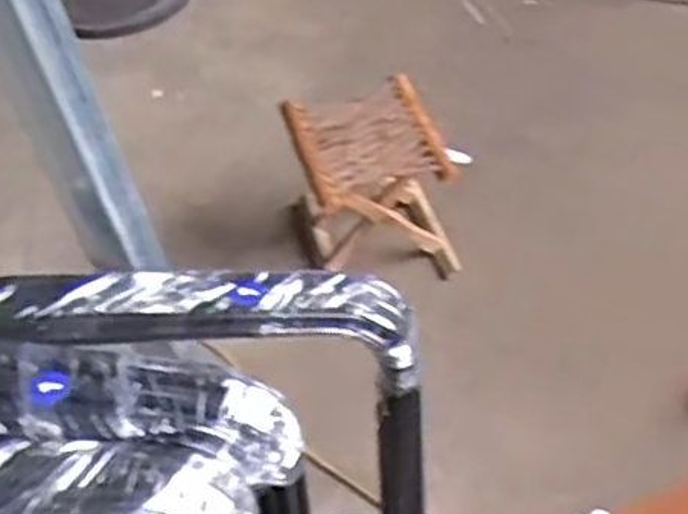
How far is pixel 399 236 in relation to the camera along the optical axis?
1795 millimetres

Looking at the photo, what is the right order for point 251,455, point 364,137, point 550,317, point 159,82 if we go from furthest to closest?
point 159,82, point 550,317, point 364,137, point 251,455

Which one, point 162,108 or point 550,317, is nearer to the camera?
point 550,317

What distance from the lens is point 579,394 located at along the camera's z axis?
1714mm

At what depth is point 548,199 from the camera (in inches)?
82.05

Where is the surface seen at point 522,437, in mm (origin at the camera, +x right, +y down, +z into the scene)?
(302, 305, 1621)

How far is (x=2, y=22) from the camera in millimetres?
564

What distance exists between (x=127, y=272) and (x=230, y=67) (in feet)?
5.606

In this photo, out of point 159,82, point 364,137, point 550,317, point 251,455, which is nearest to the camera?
point 251,455

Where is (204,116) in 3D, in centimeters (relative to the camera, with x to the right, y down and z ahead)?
(-32.7, -33.1, 231.7)

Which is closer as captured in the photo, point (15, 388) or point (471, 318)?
point (15, 388)

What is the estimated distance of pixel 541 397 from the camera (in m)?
1.697

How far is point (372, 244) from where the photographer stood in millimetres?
1826

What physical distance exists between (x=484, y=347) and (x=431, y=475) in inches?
12.71

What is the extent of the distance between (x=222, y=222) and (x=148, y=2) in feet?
2.990

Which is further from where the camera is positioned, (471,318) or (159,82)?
(159,82)

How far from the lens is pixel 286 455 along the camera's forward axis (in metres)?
0.612

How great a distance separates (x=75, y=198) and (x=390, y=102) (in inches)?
42.78

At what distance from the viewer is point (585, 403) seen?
1704 mm

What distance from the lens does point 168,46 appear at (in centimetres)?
227.1

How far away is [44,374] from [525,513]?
106.1cm

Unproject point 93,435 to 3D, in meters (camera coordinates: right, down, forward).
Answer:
(-0.149, 0.107, 0.585)

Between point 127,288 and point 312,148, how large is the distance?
3.395 feet
